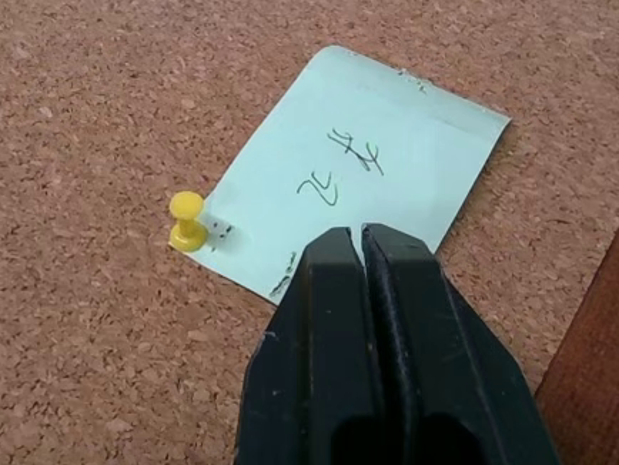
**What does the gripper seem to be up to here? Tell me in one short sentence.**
It seems to be handling a note pinned to a cork board.

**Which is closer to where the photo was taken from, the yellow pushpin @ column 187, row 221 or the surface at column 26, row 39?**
The yellow pushpin @ column 187, row 221

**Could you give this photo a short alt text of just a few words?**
Gripper near a pinned note on cork

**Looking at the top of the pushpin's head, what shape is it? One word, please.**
Round

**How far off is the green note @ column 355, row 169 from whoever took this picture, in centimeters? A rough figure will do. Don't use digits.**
Thirteen centimetres

